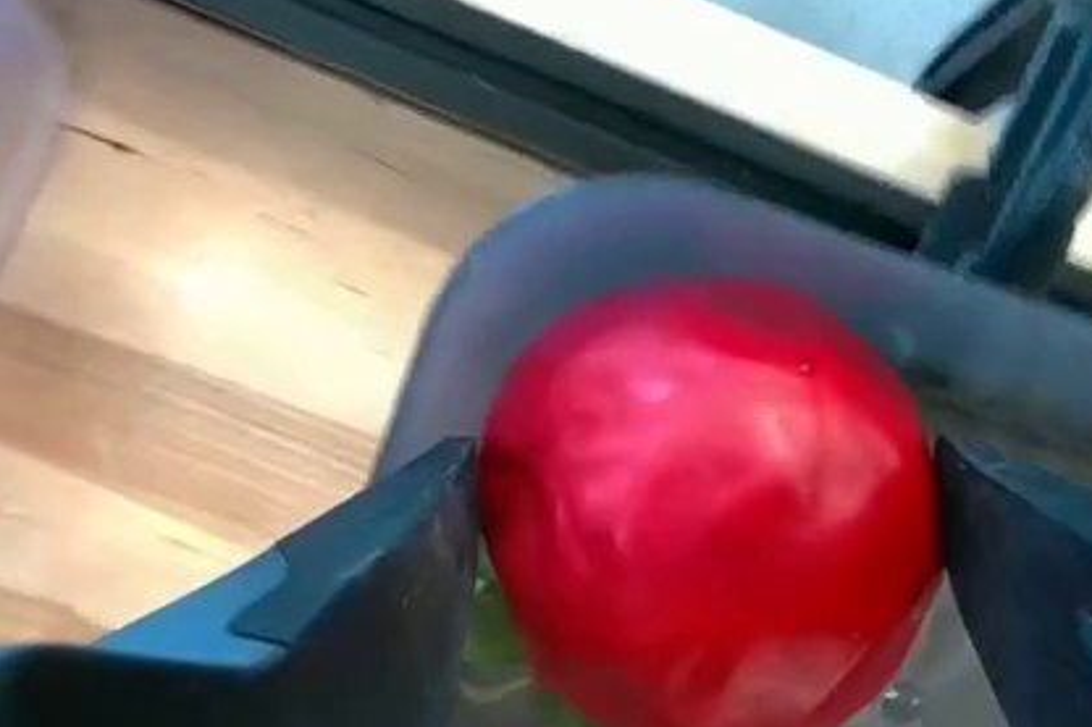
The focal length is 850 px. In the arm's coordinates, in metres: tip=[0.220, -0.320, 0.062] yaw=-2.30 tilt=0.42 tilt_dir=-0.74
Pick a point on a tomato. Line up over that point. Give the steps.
Tomato: pixel (704, 520)
Going straight down, the gripper lands at: (724, 474)
Gap right in the picture ≈ -0.004 m
Gap up in the picture ≈ -0.003 m
Picture right, in the arm's axes = (cos(yaw), sin(yaw)) = (cos(-2.30), sin(-2.30)) = (-0.666, -0.746)
Picture up, in the arm's axes = (-sin(yaw), cos(yaw)) = (0.746, -0.666)
Move = gap right × picture right + gap up × picture up = -0.004 × (-0.666, -0.746) + (-0.003) × (0.746, -0.666) = (0.000, 0.005) m
Target = tip + move = (0.220, -0.320) + (0.000, 0.005) = (0.220, -0.315) m
Length of the move = √(0.000² + 0.005²) = 0.005 m
Lined up already (within 0.02 m)? 0.005 < 0.02, so yes
